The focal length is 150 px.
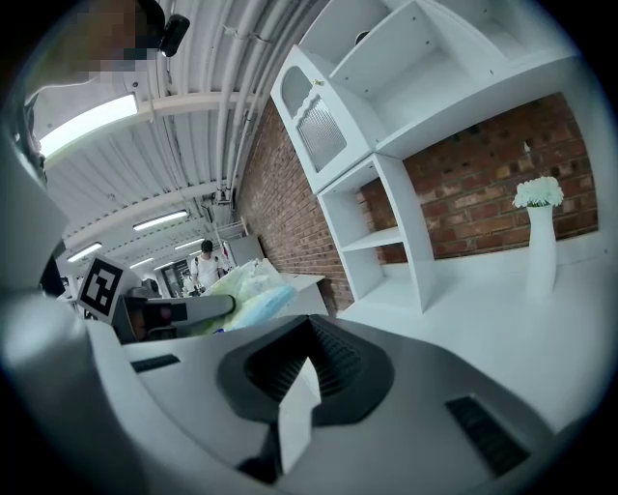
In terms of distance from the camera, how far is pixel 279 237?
6.114 feet

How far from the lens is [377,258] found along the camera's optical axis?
710 mm

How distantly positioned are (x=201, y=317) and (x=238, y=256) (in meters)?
2.395

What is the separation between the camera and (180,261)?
3.875 meters

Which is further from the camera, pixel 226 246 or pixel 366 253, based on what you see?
pixel 226 246

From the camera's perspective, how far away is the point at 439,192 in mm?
458

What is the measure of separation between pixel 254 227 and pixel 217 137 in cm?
168.4

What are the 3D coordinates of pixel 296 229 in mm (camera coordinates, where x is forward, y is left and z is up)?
(1456, 131, 132)

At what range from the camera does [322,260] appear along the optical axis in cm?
128.3

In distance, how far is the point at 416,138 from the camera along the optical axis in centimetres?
31.0

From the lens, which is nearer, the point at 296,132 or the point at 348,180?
the point at 348,180

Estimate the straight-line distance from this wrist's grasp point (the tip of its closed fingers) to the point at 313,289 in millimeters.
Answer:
1159

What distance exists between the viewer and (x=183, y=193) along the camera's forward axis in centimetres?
227.8

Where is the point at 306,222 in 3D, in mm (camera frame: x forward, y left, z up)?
(1284, 29, 177)

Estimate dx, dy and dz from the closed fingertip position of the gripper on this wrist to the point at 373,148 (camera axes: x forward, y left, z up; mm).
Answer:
(234, -182, 313)

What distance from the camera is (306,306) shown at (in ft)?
3.776

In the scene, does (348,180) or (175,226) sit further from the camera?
(175,226)

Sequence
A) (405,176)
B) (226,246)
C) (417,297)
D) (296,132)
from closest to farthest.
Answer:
(417,297) < (405,176) < (296,132) < (226,246)

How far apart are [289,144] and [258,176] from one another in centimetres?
88.1

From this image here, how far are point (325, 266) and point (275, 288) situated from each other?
111.9 centimetres

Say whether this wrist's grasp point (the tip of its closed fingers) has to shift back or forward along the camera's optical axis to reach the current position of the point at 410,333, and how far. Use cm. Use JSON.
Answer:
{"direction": "forward", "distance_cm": 21.7}

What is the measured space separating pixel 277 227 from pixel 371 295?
1.467 metres

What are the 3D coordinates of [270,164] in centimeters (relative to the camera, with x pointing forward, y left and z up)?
(145.5, 42.9, 85.5)

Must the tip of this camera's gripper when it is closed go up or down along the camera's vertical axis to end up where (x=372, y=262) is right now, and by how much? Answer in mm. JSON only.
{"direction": "down", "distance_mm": 45}

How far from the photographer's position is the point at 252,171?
1928mm

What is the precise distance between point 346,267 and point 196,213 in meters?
4.580

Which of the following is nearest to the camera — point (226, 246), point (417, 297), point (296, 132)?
point (417, 297)
